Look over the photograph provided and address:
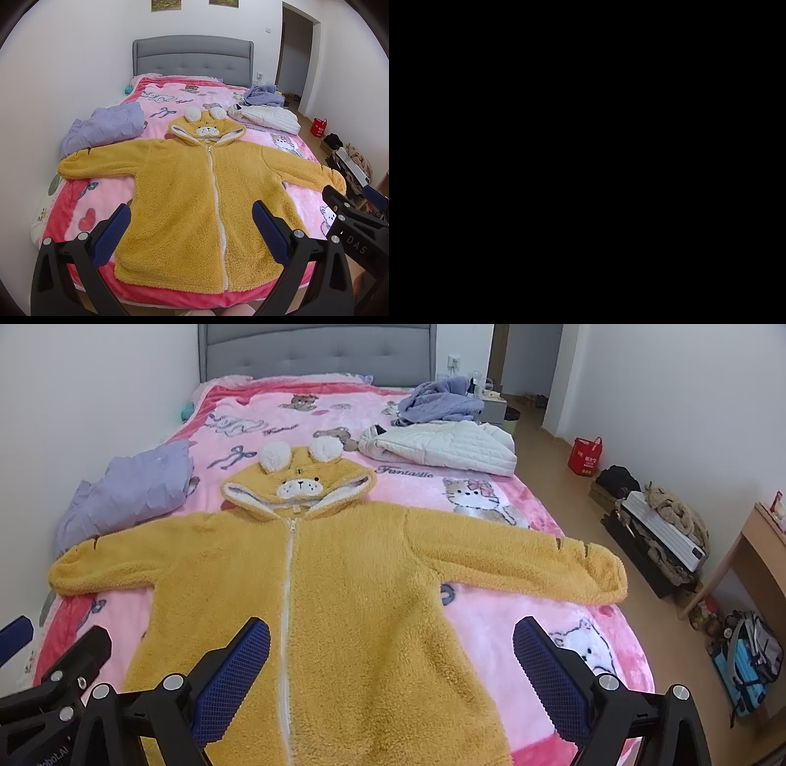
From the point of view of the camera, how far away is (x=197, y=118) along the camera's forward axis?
753mm

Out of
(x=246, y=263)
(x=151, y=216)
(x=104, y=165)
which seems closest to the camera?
(x=246, y=263)

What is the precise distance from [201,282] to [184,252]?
3.65 inches

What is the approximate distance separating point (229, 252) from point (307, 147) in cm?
81.9

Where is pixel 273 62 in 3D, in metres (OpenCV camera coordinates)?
(1.247, -1.564, 1.665)

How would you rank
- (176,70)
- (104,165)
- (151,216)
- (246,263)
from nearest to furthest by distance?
(246,263), (151,216), (104,165), (176,70)

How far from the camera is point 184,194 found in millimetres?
450

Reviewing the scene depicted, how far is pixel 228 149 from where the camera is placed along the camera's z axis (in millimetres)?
640

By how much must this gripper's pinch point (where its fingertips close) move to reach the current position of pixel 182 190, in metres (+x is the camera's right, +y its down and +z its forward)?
(-0.032, 0.050, 0.332)

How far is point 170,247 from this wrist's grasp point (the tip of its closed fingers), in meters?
0.265

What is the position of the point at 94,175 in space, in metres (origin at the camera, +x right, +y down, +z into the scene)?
(-0.391, 0.047, 0.503)

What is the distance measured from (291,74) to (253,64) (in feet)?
8.344

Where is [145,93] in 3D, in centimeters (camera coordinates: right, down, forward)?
(-45.8, -68.4, 128.4)

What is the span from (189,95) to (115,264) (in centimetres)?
129.9

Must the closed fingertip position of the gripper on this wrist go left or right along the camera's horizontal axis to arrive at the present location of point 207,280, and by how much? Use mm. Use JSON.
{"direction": "right", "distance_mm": 35}

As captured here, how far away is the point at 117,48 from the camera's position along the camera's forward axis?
1097mm

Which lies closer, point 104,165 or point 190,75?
point 104,165

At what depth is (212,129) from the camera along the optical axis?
0.721 meters

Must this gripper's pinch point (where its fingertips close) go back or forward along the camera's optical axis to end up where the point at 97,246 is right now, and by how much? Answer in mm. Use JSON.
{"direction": "back", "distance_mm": 70}

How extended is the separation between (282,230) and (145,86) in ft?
5.419

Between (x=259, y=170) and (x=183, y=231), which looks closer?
(x=183, y=231)

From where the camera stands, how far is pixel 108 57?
3.269 ft

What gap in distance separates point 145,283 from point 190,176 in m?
0.366

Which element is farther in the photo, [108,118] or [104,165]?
[108,118]

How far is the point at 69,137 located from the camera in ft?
2.059

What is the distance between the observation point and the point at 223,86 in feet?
4.838

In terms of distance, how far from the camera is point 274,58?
1.611 m
